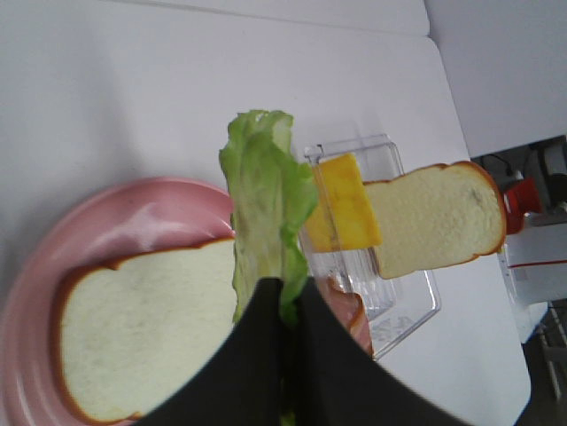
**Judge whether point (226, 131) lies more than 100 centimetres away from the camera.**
no

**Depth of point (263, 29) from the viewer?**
45.0 centimetres

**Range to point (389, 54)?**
60.9 centimetres

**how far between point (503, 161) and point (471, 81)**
241.0 centimetres

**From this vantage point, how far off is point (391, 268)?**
46.7 centimetres

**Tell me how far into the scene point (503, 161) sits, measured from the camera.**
282.7 centimetres

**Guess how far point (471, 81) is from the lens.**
69.4 centimetres

